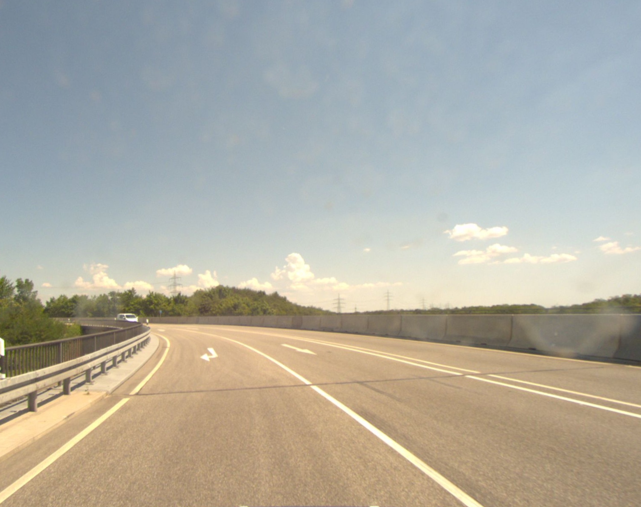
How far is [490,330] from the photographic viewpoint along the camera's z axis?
1553 centimetres

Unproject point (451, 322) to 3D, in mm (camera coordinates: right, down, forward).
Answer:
(5389, 2995, 17649)

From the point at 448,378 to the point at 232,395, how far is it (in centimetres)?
500

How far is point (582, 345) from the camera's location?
12192 mm

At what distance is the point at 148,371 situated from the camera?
1080cm

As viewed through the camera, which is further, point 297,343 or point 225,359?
point 297,343

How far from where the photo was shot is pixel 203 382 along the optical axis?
9.04 meters

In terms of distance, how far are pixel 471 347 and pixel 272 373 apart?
8.96 metres

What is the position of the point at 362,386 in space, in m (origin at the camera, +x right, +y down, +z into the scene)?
(0.87, 2.89, 8.43)

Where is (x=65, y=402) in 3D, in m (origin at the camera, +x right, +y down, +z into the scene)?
(-4.78, 2.73, 6.19)

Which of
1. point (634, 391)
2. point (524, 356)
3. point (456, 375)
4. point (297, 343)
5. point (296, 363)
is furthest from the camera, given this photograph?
point (297, 343)

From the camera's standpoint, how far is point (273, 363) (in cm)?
1228

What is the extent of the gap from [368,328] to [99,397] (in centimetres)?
1903

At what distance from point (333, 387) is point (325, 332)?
20744 mm

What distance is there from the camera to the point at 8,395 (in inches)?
168

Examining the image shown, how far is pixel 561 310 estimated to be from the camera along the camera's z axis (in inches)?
658

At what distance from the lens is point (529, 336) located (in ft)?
45.4

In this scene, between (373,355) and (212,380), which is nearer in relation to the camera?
(212,380)

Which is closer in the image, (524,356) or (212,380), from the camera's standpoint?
(212,380)

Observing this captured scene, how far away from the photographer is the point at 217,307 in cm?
6632

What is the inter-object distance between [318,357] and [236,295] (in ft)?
182

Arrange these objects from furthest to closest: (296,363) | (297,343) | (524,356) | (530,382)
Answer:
(297,343) > (524,356) > (296,363) > (530,382)

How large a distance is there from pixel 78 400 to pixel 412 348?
12.9 metres
